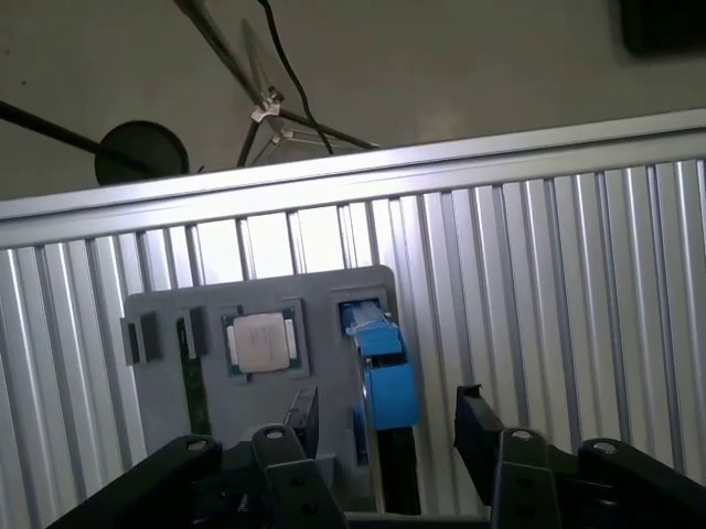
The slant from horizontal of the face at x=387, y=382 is 4 degrees.
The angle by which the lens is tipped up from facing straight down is 1 degree.
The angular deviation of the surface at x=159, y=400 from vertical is 85 degrees.
